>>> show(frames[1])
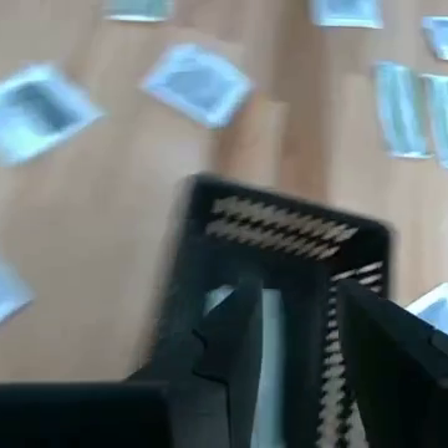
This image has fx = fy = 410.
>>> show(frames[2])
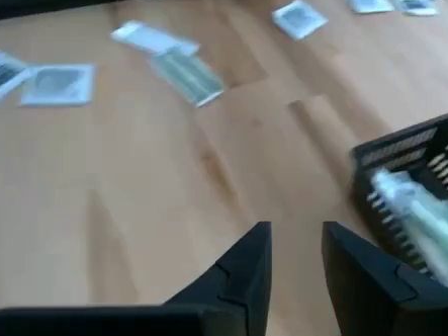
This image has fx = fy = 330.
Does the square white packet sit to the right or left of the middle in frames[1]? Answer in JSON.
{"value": "left"}
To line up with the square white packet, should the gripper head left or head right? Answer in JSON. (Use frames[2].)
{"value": "left"}
